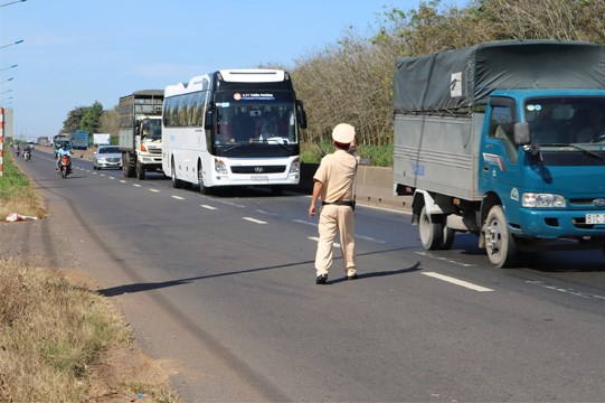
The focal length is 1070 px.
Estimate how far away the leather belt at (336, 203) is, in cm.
1177.3
